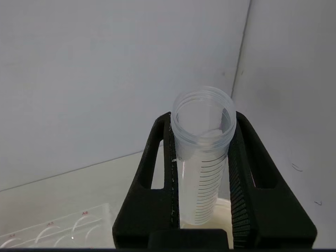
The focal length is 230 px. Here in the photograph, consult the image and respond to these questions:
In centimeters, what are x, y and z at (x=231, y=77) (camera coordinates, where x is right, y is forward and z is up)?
(8.5, 30.2, 6.5)

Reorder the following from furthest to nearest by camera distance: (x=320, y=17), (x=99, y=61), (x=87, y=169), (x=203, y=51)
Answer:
(x=87, y=169) > (x=203, y=51) > (x=99, y=61) > (x=320, y=17)

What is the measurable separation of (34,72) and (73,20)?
0.212 feet

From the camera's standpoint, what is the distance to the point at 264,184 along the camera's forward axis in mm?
114

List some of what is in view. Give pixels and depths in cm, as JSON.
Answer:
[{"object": "empty test tube", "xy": [203, 153], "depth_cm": 14.1}]

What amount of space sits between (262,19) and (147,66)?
0.126m

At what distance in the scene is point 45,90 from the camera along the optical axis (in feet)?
0.787

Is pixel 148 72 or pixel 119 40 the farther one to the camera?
pixel 148 72

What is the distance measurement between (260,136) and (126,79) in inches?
7.01

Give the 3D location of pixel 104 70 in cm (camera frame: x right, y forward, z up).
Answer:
(-6.5, 24.1, 5.8)

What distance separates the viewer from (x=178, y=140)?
14.3cm

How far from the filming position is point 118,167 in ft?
1.186

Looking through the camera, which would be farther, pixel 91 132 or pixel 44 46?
pixel 91 132

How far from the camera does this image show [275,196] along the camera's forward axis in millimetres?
97

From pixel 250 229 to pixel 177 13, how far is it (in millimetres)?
197

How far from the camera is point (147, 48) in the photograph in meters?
0.235

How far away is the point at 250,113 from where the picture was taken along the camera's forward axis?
0.957 feet

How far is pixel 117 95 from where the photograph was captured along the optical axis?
27.2 cm
